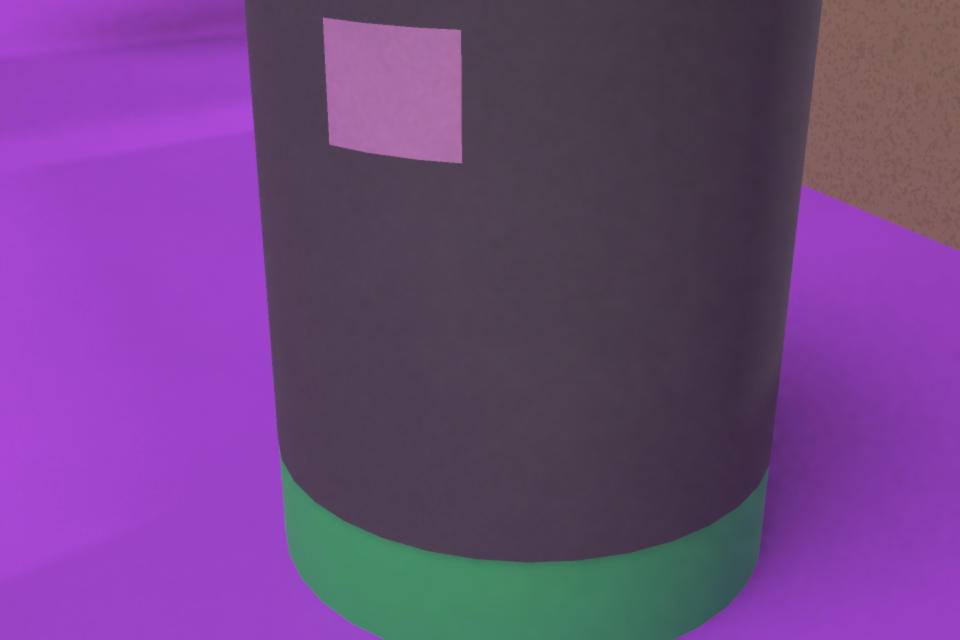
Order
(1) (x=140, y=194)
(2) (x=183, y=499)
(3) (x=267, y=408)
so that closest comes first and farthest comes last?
(2) (x=183, y=499) < (3) (x=267, y=408) < (1) (x=140, y=194)

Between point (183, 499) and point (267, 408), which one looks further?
point (267, 408)

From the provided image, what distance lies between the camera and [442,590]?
13.9cm

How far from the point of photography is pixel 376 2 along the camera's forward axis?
114 millimetres

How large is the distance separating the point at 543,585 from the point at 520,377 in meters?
0.027

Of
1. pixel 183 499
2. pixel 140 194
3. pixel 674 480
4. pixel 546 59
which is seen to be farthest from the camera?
pixel 140 194

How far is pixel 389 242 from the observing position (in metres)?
0.123

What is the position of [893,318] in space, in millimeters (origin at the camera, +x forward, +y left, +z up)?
(236, -82, 0)

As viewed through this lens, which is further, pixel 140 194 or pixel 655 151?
pixel 140 194

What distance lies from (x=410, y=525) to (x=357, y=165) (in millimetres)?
42

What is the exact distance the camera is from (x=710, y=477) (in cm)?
13.9

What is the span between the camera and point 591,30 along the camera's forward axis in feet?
0.365

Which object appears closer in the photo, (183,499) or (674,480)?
(674,480)

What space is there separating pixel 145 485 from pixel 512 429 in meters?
0.075

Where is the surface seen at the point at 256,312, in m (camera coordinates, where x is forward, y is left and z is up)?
(0.239, 0.045, 0.002)

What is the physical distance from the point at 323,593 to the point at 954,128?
0.619 ft

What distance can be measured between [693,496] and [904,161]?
17.4cm

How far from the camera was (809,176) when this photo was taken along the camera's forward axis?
31.6cm

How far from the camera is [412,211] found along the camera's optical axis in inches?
4.76

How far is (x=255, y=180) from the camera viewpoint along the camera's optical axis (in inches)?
12.69

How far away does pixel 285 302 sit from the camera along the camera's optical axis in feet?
0.459

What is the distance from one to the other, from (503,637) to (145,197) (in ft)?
0.667

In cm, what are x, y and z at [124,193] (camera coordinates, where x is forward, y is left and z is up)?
(31.1, 9.3, 3.3)
